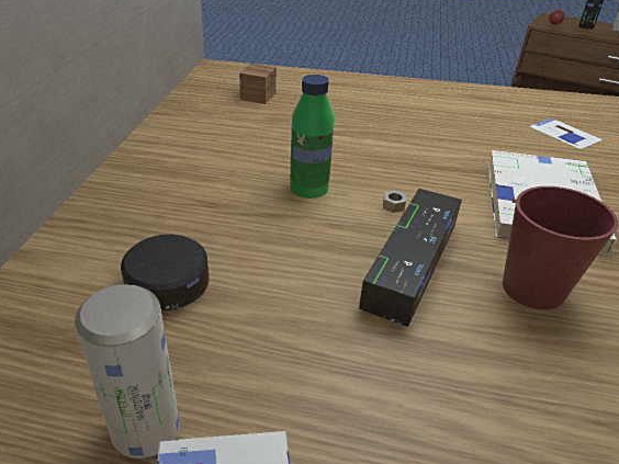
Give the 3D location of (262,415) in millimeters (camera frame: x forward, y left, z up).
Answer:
(431, 38, -147)

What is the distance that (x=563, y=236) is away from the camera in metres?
0.482

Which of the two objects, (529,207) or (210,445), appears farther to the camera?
(529,207)

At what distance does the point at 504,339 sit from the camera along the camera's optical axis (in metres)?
0.513

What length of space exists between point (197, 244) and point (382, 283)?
7.42 inches

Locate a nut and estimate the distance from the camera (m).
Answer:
(394, 201), 0.664 m

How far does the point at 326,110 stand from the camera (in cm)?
62.7

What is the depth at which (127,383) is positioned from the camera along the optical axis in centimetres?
33.6

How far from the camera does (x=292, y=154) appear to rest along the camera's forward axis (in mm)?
664

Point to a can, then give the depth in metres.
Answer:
(168,269), 0.512 metres

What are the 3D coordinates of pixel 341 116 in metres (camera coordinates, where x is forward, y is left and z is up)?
(0.877, -0.050, 0.183)

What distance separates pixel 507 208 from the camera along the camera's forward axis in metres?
0.649

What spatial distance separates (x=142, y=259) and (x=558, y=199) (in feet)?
1.342

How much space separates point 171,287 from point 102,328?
0.587 ft

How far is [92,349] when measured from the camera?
12.53 inches

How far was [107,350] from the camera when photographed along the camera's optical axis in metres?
0.316

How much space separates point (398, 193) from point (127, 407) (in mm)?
432
